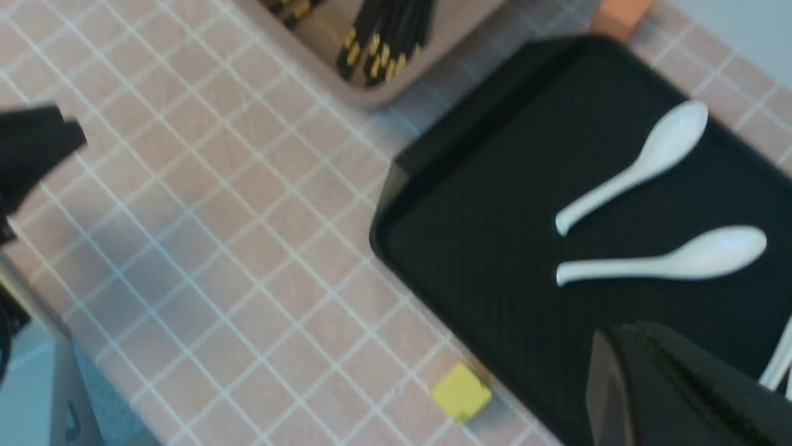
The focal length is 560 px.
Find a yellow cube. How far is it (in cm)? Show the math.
Location: (461, 391)
Endpoints: (443, 376), (478, 411)
Size in pixels = √((478 - 443)² + (411 - 376)²) = 49 px
True size ≈ 3.6 cm
Distance = focal length × true size / size in pixels = 560 × 3.6 / 49 = 41.1 cm
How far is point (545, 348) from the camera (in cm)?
45.6
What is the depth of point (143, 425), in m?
0.469
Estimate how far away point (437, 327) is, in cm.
46.7
